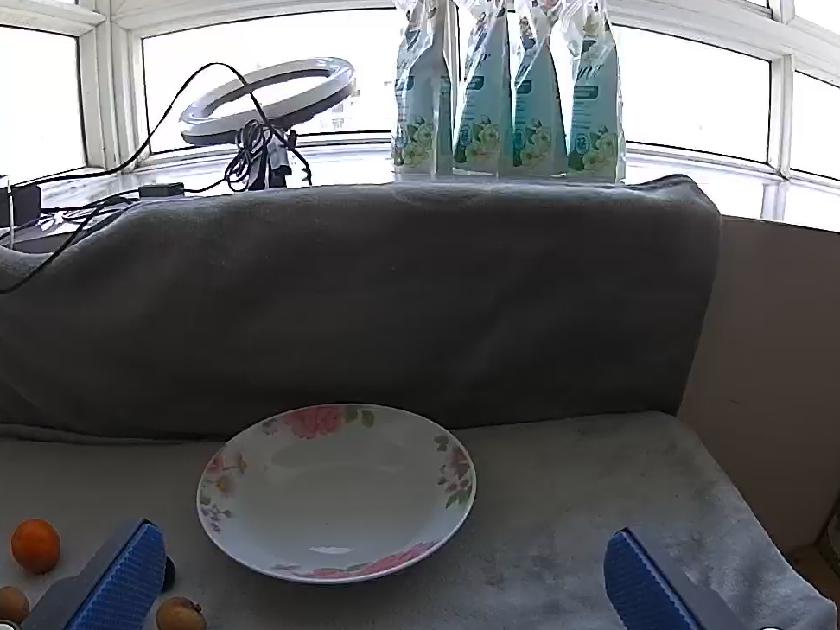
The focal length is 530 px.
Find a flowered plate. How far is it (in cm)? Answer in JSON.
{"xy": [345, 490], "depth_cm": 36.1}
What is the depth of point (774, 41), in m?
0.85
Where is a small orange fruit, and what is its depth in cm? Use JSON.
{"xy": [33, 540], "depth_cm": 28.1}
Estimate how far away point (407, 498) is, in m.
0.35
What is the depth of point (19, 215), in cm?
41.1
